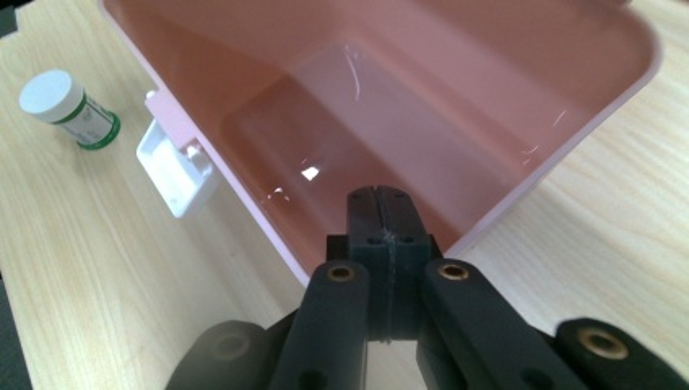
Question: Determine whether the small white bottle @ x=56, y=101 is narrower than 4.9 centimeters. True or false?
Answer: true

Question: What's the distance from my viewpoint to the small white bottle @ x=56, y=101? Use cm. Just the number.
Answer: 25.5

